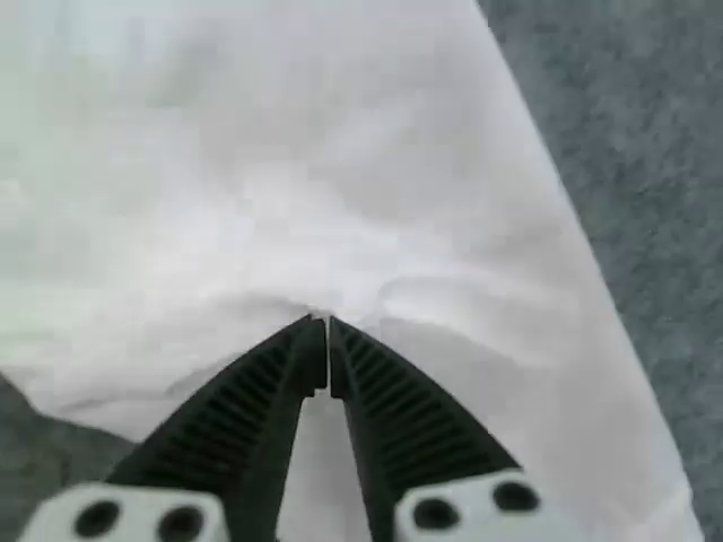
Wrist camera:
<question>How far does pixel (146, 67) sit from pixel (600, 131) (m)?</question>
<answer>0.113 m</answer>
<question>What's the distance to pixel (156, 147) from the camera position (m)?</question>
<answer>0.123 m</answer>
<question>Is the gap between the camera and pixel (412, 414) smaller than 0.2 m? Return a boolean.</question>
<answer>True</answer>
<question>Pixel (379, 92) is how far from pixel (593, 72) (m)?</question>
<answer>0.055 m</answer>
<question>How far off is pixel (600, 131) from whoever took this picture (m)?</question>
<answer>0.135 m</answer>
